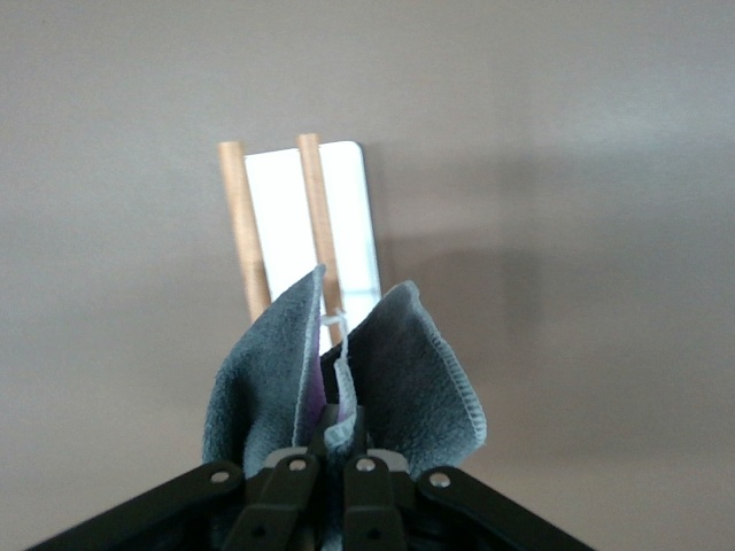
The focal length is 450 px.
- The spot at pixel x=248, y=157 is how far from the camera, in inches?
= 14.8
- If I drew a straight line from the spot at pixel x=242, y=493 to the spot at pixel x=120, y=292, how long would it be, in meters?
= 0.366
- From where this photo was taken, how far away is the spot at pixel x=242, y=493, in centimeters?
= 11.0
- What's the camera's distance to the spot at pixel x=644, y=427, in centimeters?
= 42.3
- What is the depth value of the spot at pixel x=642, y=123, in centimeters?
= 36.2
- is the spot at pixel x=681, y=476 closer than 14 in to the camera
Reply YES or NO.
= NO
